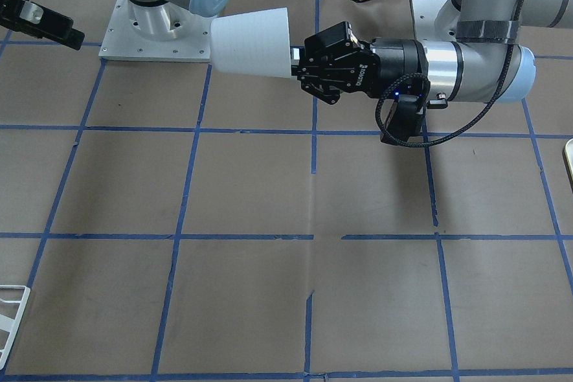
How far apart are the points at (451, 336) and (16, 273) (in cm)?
76.7
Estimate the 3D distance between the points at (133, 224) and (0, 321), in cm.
24.2
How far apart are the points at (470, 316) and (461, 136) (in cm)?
38.8
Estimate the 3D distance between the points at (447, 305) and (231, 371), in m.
0.383
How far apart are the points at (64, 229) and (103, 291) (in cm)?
15.0
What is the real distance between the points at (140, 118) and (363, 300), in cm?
60.9
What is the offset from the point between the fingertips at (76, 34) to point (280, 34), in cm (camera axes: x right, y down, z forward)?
21.9, 0.2, -0.6
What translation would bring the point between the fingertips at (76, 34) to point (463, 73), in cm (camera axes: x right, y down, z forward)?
43.2, 2.7, 6.8
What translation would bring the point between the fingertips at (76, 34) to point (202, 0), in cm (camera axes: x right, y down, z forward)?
0.5, -18.7, 39.9
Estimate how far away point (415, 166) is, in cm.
94.1
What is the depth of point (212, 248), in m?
0.831
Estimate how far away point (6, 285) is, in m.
0.775
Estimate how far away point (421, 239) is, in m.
0.862
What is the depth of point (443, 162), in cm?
94.4
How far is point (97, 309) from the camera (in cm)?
76.8
